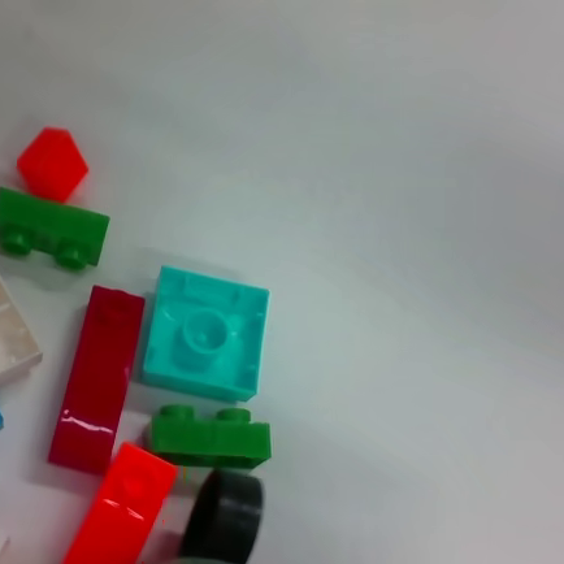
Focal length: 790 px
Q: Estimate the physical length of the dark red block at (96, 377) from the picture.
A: 4.9 centimeters
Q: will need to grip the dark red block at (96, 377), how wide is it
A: 1.6 centimeters
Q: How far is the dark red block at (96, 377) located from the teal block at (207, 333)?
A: 3.4 centimeters
